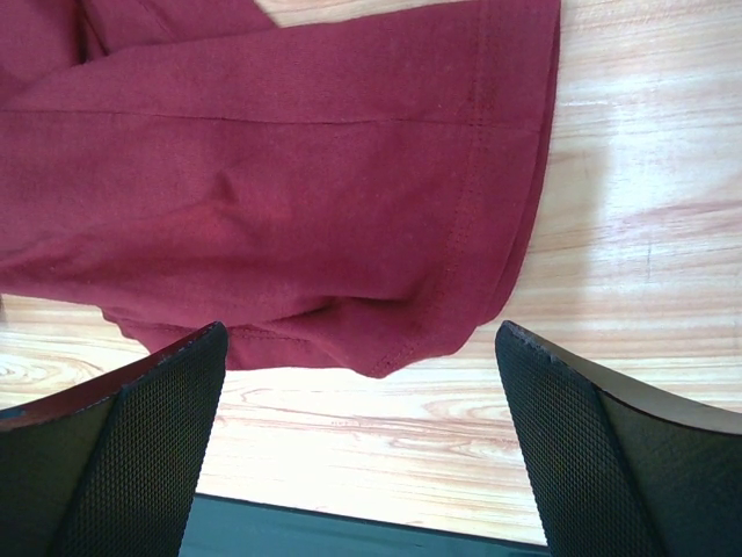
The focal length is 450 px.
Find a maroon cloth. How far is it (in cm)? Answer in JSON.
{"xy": [320, 188], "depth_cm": 18.7}
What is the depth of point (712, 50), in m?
0.139
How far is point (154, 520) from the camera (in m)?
0.099
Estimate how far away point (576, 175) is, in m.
0.162
